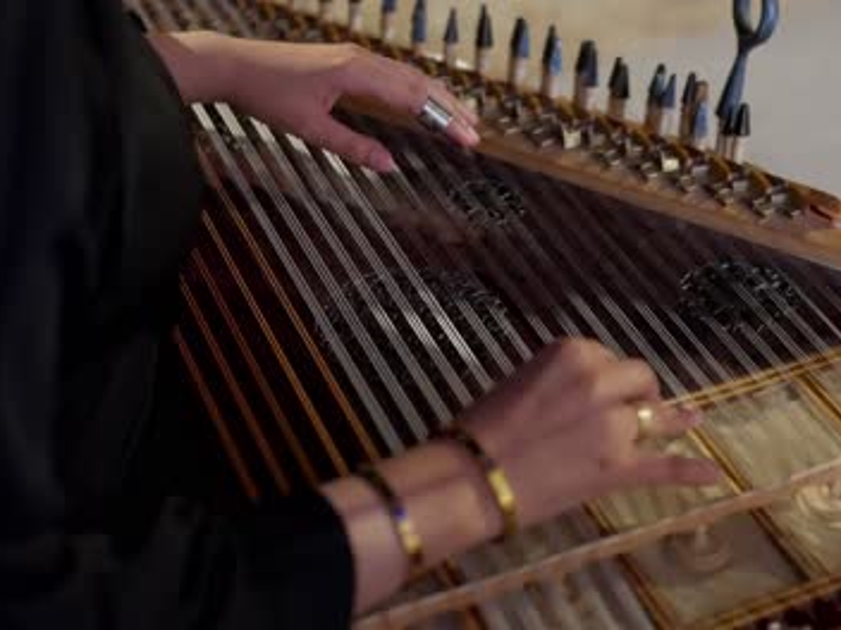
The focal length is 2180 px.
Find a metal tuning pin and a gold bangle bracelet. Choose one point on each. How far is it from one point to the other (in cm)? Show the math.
Metal tuning pin: at (550, 63), depth ≈ 140.8 cm
Gold bangle bracelet: at (490, 478), depth ≈ 108.9 cm
Offset across the image ≈ 24.7 cm
Depth offset = 140.8 − 108.9 = 31.9 cm
Total distance = √(offset across the image² + depth offset²) = √(24.7² + 31.9²) = 40.3 cm
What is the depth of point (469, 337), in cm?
123.6
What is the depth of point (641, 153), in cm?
138.5
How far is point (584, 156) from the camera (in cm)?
138.1
